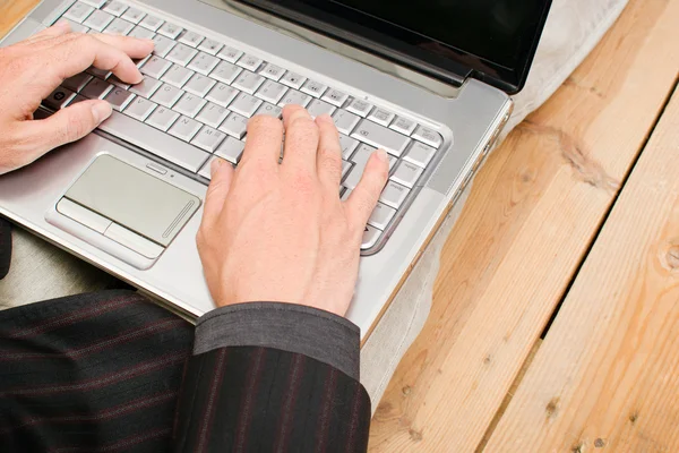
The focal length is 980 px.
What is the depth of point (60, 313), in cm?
69.1
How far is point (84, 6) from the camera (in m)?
0.812
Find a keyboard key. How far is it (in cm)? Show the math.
Location: (155, 140)
Opposite edges: (108, 119), (204, 162)
Span in pixels = √((204 − 108)² + (162 − 119)²) = 105 px
Real span ≈ 7.9 cm
Depth = focal length × real span ÷ span in pixels = 980 × 7.9 ÷ 105 = 73.7 cm
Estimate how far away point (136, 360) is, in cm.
67.5
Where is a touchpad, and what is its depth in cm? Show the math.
Location: (134, 199)
Opposite edges: (78, 179), (188, 220)
Span in pixels = √((188 − 78)² + (220 − 179)²) = 117 px
Real span ≈ 8.6 cm
Depth = focal length × real span ÷ span in pixels = 980 × 8.6 ÷ 117 = 72.0 cm
